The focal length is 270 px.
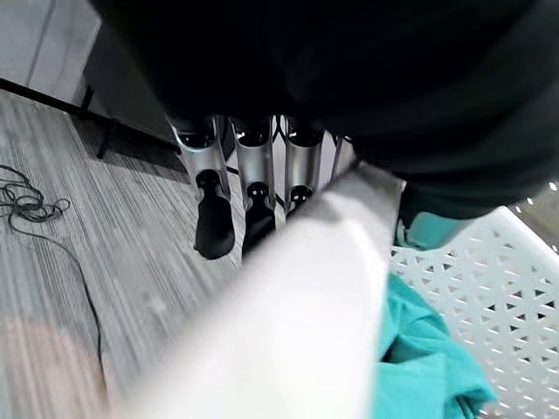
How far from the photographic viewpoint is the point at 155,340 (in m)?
0.704

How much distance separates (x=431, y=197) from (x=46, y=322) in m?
0.782

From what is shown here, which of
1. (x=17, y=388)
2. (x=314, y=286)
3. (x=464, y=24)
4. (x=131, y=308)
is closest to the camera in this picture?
(x=464, y=24)

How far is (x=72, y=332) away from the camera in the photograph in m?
0.603

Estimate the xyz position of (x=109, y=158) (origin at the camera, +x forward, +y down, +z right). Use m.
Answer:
(1.061, -0.262, -0.680)

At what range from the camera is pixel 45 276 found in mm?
665

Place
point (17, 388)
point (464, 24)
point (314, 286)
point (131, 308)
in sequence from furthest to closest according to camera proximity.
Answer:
point (131, 308), point (17, 388), point (314, 286), point (464, 24)

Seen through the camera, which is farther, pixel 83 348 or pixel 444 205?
pixel 83 348

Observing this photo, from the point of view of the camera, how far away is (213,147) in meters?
0.116

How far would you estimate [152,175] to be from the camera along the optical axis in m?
1.142

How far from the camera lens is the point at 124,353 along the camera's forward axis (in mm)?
635

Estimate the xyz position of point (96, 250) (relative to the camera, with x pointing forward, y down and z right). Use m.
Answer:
(0.802, 0.071, -0.553)

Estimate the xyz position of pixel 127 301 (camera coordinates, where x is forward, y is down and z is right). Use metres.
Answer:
(0.740, 0.204, -0.427)

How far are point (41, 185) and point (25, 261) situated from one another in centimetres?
31.3

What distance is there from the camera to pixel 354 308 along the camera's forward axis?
0.214ft

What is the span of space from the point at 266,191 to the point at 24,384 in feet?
2.157

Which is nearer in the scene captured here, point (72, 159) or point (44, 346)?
point (44, 346)

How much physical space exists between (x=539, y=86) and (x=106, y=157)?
126.7 centimetres

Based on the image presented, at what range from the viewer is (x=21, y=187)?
81.6cm

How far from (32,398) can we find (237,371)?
0.676 metres

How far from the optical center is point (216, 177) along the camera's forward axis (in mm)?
123

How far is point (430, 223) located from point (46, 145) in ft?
4.127

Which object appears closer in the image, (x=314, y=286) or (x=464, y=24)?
(x=464, y=24)
